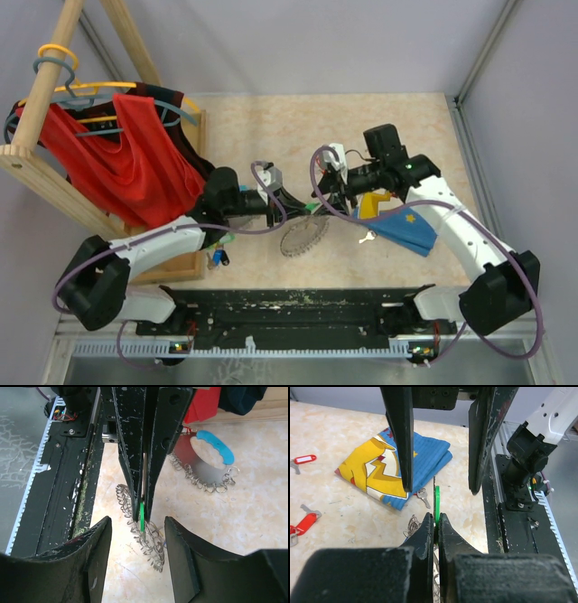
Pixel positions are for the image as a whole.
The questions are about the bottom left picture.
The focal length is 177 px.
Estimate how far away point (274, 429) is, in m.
0.444
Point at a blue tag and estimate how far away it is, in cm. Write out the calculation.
Location: (216, 445)
Edges: (199, 430), (233, 462)
Size in the image = sqrt((233 - 199)^2 + (462 - 430)^2) = 47 px
Physical size ≈ 11.6 cm
Distance from the camera = focal length * physical size / size in the image = 177 * 11.6 / 47 = 43.7 cm
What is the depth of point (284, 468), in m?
0.407
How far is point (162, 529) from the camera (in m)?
0.373
